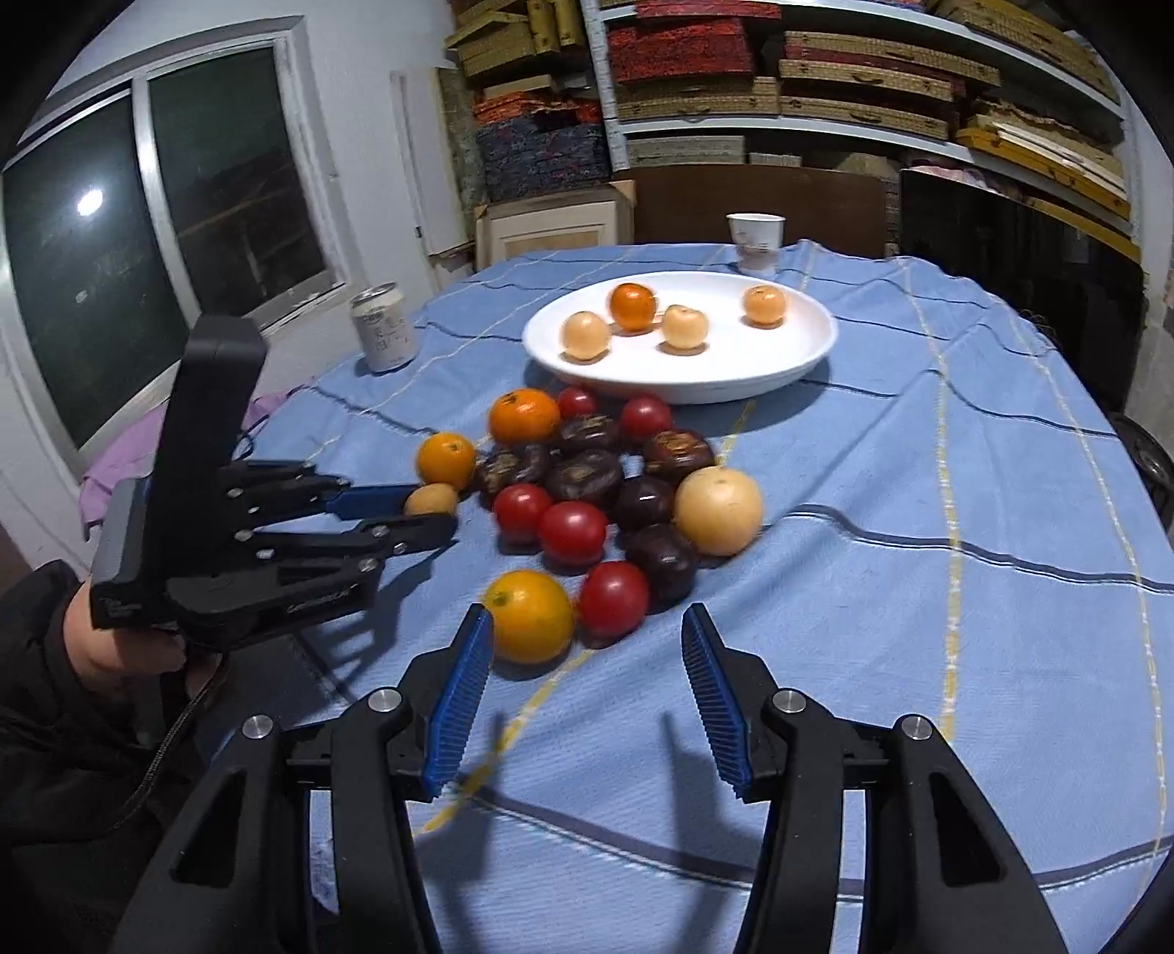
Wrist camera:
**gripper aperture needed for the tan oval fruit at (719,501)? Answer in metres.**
Somewhere near 0.040 metres.

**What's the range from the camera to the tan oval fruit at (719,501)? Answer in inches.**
Depth: 7.5 inches.

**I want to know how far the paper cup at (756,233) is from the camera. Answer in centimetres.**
About 48.4 centimetres from the camera.

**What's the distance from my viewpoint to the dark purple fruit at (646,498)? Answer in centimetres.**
The camera is 20.7 centimetres from the dark purple fruit at (646,498).

